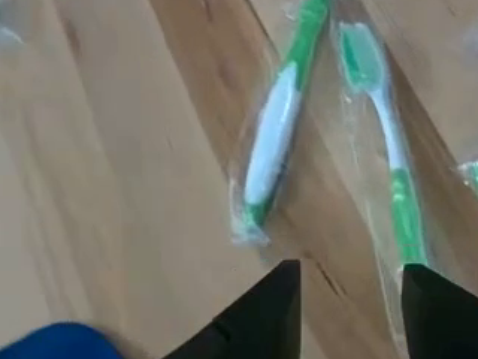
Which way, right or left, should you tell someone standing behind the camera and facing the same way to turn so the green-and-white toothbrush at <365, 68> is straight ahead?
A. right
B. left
A
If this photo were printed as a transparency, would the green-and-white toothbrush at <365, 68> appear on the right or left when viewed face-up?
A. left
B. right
B
